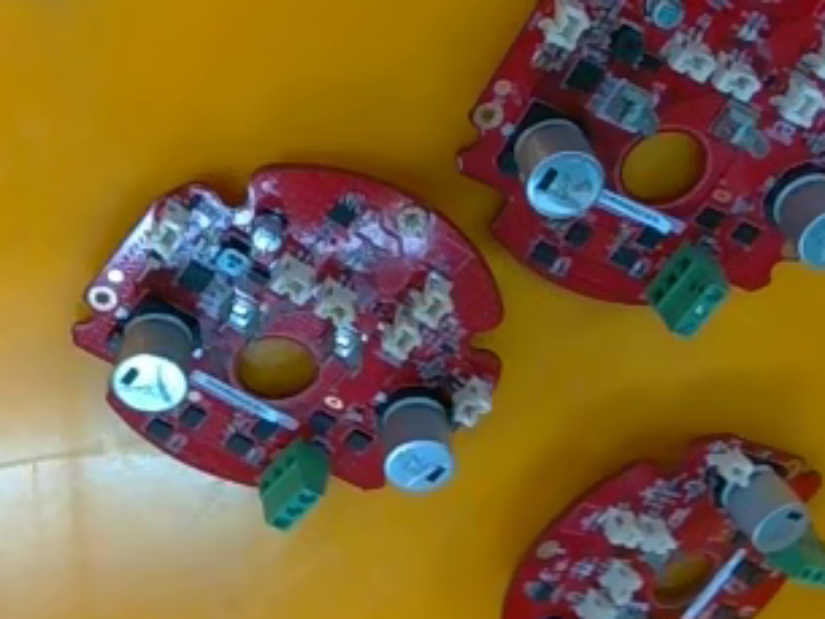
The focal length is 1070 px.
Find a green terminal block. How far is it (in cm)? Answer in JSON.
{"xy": [293, 482], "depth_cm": 24.7}
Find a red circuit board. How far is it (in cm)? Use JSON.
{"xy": [390, 260], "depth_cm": 22.9}
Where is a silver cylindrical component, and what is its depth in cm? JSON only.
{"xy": [820, 220], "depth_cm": 22.5}
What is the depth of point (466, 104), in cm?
22.9
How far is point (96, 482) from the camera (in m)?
0.260
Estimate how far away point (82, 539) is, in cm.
26.6
